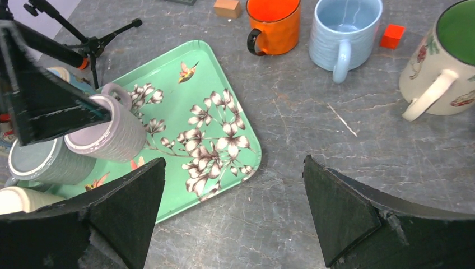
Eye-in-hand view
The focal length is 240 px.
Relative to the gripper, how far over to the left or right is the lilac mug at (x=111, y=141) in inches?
Left 7.4 in

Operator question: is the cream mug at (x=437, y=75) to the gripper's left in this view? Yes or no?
No

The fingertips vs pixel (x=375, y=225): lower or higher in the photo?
Higher

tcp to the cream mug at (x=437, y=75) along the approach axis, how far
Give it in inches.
~6.1 in

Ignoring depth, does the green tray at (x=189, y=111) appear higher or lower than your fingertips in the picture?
Higher

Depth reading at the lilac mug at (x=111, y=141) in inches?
~14.3 in

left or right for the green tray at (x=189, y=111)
Left

